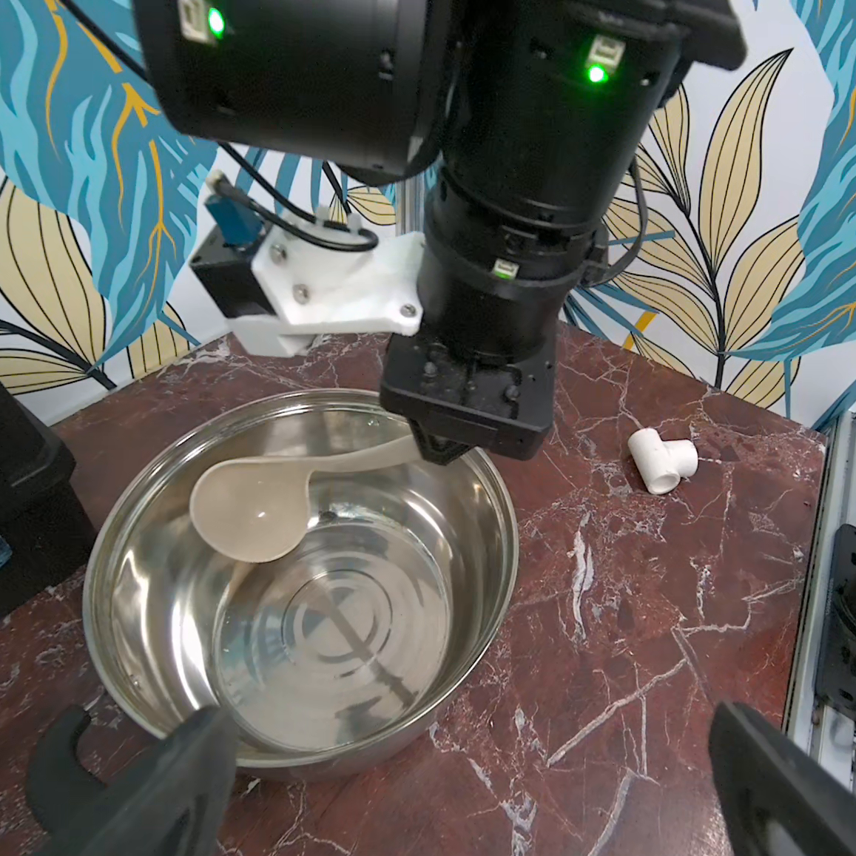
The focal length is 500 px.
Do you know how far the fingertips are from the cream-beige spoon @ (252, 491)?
About 344 millimetres
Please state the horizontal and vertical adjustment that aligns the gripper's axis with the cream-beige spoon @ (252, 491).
173 millimetres left, 122 millimetres down
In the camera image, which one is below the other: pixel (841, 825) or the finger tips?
Pixel (841, 825)
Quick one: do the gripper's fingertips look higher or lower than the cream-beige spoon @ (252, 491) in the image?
Lower
